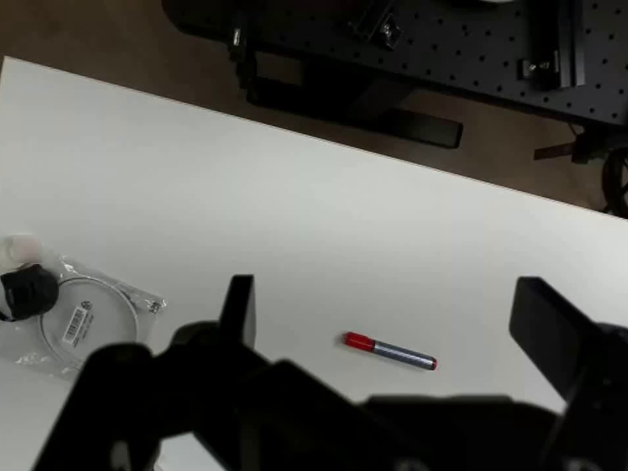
Out of the brown floor at x=91, y=39 and the point at x=551, y=348, the one further from the camera is the brown floor at x=91, y=39.
Of the pair the black perforated platform at x=477, y=65 and the point at x=421, y=149, the one farther out is the point at x=421, y=149.
From the viewpoint of this photo, the point at x=127, y=249 is 623 mm away.
